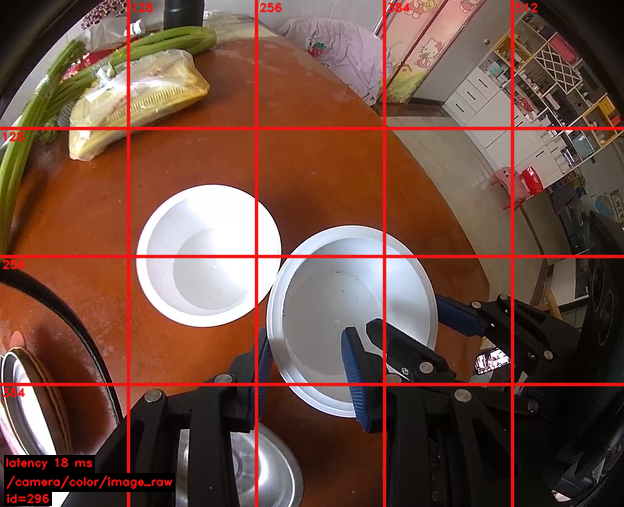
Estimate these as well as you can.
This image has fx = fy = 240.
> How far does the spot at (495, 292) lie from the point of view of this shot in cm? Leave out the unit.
137.1
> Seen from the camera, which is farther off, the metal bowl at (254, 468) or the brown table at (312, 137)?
brown table
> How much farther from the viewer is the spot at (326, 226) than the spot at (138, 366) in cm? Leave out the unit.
8.6
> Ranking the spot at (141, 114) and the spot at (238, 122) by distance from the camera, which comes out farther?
spot at (238, 122)
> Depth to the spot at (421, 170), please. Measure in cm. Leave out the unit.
32.1
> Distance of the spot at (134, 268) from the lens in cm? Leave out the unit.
18.1
